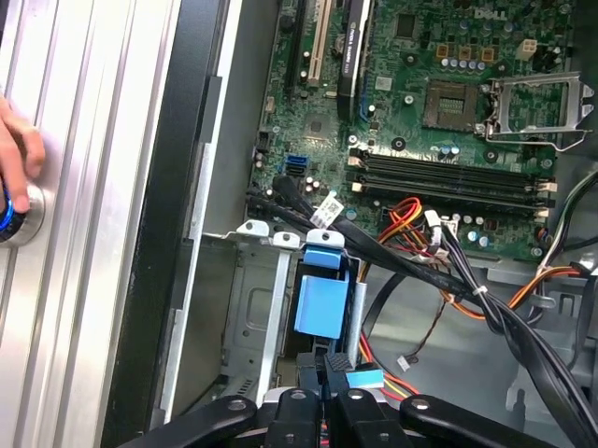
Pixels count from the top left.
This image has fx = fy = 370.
What's farther from the viewpoint: the disk seen at [320, 303] or the small blue connector seen at [367, 378]?
Answer:
the disk
From the viewpoint of this shot, is the spot at [567, 416] under 8 centimeters away? (yes/no)
Answer:
no
Do you think the spot at [258, 16] or the spot at [148, 354] is closer to the camera?
Answer:
the spot at [148, 354]
What distance separates the spot at [163, 238] from the camera in cm? Round it.
Answer:
~16 centimeters
Estimate how far from the lens the spot at [573, 245] is. (Unit: cm) Round it.
Answer:
~30 centimeters
